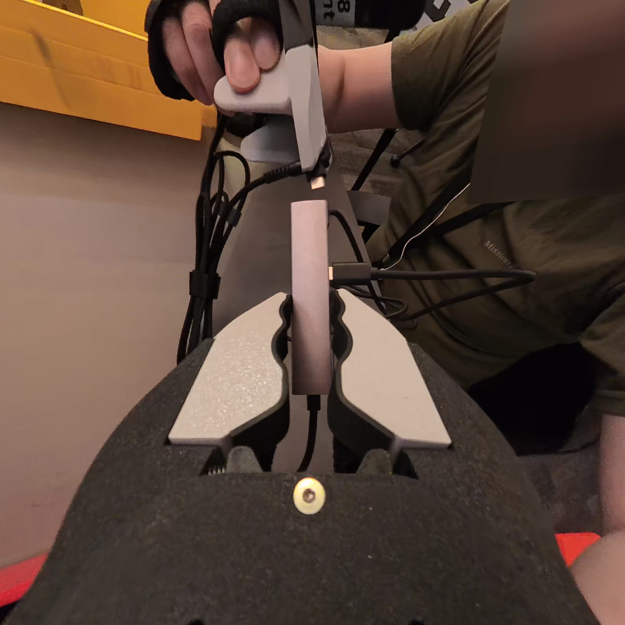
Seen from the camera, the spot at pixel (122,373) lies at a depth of 0.230 meters.
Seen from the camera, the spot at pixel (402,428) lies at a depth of 0.066 meters.
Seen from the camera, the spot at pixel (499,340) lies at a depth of 0.396 meters.
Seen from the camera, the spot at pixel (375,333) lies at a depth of 0.099 meters.
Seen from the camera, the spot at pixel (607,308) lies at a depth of 0.277 meters.
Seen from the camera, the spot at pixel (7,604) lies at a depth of 0.141 meters.
